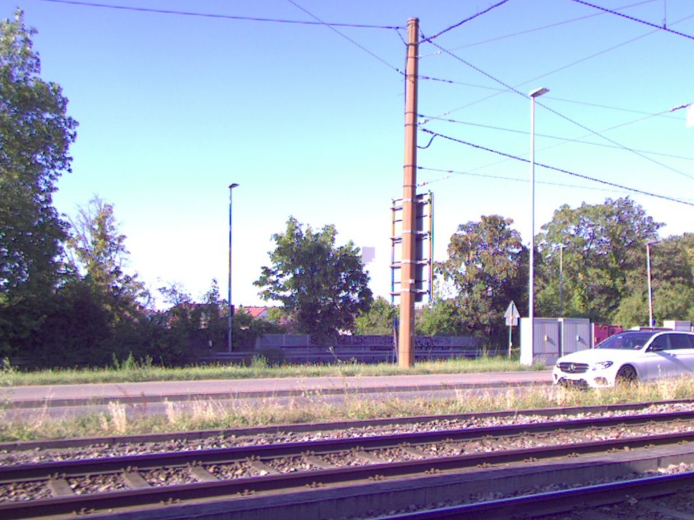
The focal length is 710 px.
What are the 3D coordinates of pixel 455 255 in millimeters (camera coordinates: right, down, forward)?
(7375, -237, 48041)

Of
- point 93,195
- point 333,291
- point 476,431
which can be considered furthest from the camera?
point 93,195

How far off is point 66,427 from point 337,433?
126 inches

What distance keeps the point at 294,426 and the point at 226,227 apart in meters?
26.8

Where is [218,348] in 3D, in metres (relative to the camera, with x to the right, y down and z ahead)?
(-6.11, 4.09, 33.56)

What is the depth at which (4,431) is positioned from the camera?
26.0ft

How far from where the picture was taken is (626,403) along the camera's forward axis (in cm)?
1208

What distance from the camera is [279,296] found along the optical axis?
37.9 meters

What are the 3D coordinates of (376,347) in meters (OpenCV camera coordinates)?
(1.69, 4.83, 40.01)

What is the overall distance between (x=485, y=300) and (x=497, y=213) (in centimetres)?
588

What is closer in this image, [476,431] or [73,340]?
[476,431]

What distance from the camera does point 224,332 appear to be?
3499cm

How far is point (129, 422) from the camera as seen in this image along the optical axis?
860 cm

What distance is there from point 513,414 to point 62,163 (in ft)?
75.1

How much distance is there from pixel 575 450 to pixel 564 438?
1.84 meters

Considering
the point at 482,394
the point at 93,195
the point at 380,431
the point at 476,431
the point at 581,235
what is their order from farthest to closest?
1. the point at 581,235
2. the point at 93,195
3. the point at 482,394
4. the point at 476,431
5. the point at 380,431

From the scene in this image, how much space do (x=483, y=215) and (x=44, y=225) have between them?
28764 millimetres

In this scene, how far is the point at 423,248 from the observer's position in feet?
74.7

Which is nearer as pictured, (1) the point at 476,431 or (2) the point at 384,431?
(2) the point at 384,431

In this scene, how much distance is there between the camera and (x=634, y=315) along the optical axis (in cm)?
3388

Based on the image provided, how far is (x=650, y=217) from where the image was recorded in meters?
61.1

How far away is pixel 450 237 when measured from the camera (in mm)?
48235
